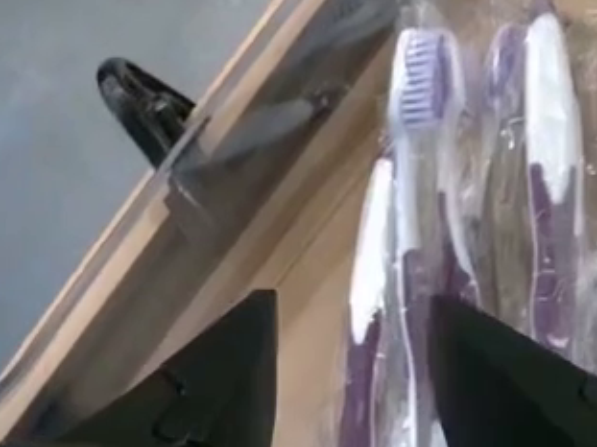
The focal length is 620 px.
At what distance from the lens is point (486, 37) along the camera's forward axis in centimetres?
19.9

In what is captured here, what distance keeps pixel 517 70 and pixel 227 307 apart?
0.127m

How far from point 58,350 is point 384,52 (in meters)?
0.158

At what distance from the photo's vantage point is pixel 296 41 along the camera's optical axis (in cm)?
21.2

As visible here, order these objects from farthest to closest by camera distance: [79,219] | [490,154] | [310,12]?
[79,219], [310,12], [490,154]

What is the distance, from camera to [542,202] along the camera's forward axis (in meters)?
0.174

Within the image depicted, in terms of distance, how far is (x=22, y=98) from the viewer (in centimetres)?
133.7

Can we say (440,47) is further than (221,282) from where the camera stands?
No

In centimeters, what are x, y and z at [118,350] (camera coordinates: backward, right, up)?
(-22.9, -6.6, -4.7)

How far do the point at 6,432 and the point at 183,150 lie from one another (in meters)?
0.120

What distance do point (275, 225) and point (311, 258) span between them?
1.8 cm

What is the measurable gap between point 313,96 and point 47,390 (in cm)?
14.3

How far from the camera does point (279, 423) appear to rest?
8.54 inches

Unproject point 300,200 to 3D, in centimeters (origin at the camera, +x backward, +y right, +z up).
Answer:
(-22.4, 0.1, 0.8)

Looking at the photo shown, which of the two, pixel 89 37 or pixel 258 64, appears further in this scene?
pixel 89 37

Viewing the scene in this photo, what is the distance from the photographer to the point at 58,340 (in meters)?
0.223

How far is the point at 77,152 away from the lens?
127.3 centimetres

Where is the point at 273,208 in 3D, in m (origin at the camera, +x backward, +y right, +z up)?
(-0.226, -0.009, 0.006)

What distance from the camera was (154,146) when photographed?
21.0cm

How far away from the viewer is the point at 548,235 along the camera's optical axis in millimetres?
173

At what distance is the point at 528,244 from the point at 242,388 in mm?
132

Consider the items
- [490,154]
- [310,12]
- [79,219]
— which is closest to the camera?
[490,154]

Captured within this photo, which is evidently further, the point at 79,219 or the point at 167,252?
the point at 79,219
